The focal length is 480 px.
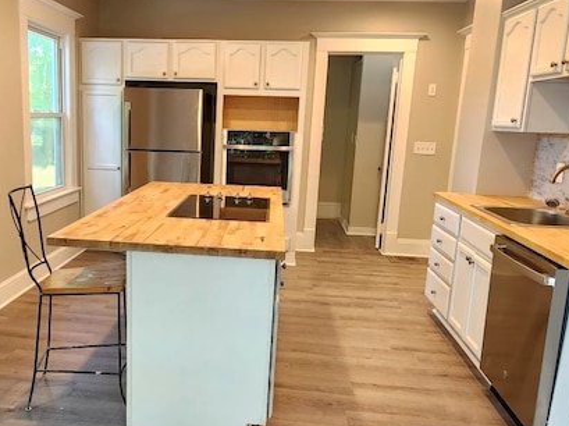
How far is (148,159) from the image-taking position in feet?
14.9

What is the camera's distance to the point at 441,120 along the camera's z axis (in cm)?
511

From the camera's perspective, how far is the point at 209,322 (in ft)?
6.29

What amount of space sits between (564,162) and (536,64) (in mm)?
662

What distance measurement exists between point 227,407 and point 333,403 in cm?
68

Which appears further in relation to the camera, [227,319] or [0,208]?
[0,208]

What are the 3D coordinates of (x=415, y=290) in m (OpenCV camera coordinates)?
(1.09, 0.66, 4.29)

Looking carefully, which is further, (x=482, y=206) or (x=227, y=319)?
(x=482, y=206)

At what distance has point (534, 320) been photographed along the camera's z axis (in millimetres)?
2194

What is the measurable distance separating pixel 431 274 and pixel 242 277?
7.09 ft

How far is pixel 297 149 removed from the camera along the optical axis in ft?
15.4

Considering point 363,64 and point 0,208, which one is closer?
point 0,208

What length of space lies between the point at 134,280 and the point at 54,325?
1509 mm

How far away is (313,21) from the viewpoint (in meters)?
4.87

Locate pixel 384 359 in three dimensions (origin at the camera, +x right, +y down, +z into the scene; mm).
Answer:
(584, 876, 2985)

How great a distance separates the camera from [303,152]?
16.5 feet

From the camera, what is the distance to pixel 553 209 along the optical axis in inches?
126

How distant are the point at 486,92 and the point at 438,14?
169cm

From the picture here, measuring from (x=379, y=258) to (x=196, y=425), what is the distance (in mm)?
3496

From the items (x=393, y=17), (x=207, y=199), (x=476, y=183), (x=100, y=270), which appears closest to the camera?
(x=100, y=270)

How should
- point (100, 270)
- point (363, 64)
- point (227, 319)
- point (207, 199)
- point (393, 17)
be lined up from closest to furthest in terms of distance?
point (227, 319)
point (100, 270)
point (207, 199)
point (393, 17)
point (363, 64)

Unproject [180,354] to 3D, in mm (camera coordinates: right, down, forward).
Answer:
(-430, 580, 1944)

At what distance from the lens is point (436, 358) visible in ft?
10.1
